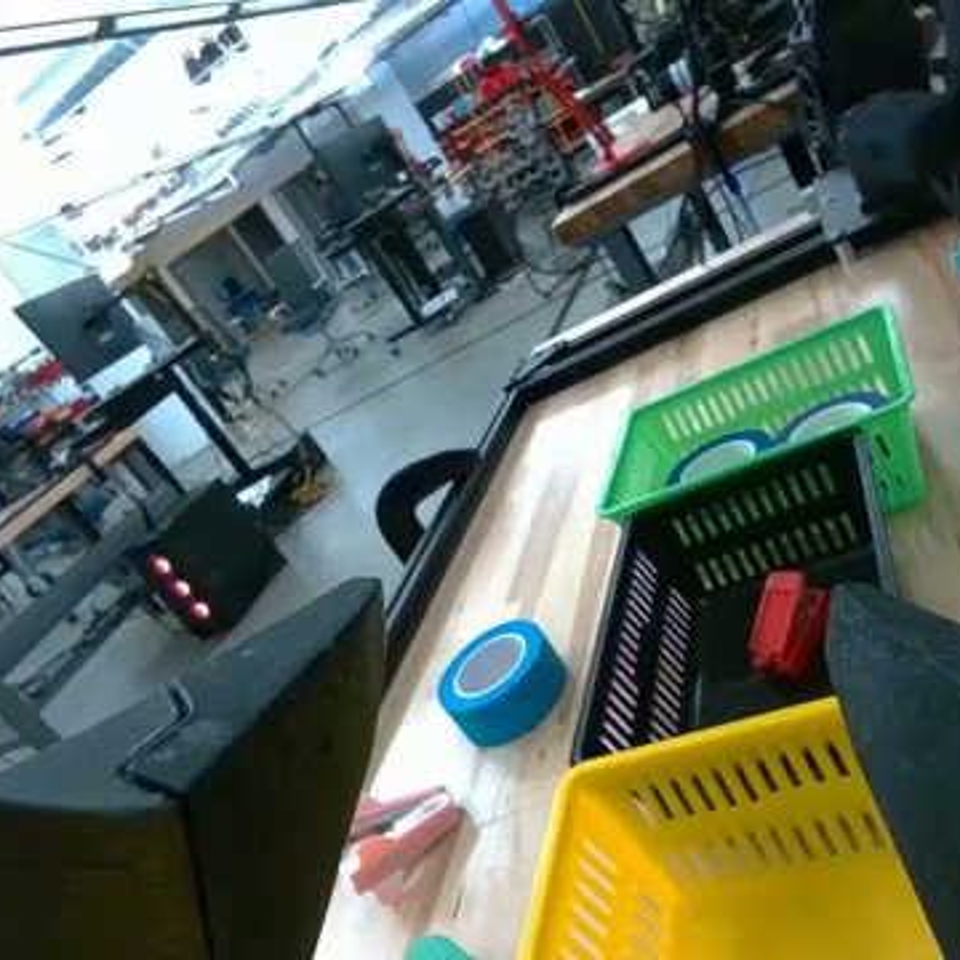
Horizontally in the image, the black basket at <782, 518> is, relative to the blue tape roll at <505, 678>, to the right.
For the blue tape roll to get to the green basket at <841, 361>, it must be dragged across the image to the right.
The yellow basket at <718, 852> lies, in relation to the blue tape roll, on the right side of it in the image.
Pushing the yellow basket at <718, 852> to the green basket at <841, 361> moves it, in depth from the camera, farther
